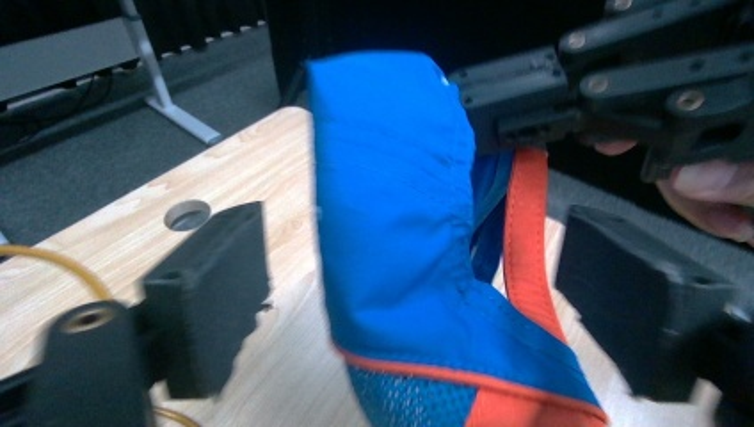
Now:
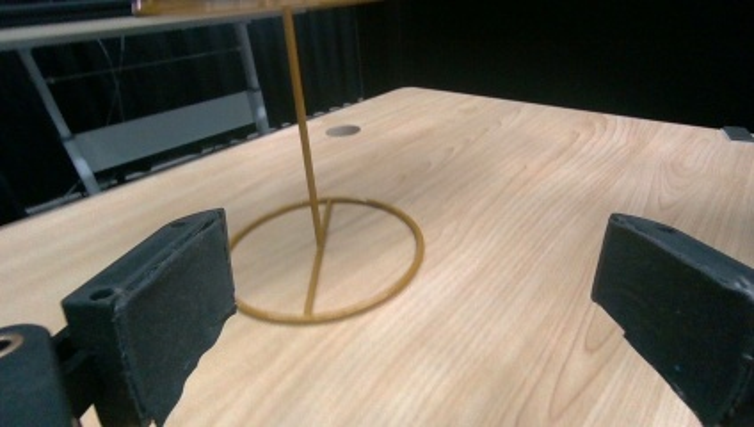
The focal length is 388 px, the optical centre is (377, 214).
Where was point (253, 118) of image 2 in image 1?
[136, 53]
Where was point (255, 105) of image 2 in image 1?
[136, 39]
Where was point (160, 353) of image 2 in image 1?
on the gripper
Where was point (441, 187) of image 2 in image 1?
[280, 375]
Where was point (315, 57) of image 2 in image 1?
out of view
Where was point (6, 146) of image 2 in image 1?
out of view
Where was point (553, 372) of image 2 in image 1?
out of view
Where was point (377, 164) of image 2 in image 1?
hidden
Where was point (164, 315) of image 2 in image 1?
on the gripper
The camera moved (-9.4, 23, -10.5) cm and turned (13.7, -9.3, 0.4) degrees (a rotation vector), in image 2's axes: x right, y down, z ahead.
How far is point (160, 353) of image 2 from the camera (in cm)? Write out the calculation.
Match in image 1: it moves with the camera, so can't triangulate
Depth: about 6.5 cm
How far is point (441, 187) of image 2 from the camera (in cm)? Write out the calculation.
Match in image 1: (280, 375)
Lens distortion: small
Corrected for the turn = (280, 375) rotated by (-13.7, 9.3, -0.4) degrees = (338, 492)
Parallax in y = 492 - 187 = 305 px
Pixels from centre = 492 - 214 = 278 px
Depth = (focal length * move down - pixels from centre * move ahead) / parallax = (388 * 23 - 278 * (-10.5)) / 305 = (8924 - (-2919)) / 305 = 11843 / 305 = 38.8 cm
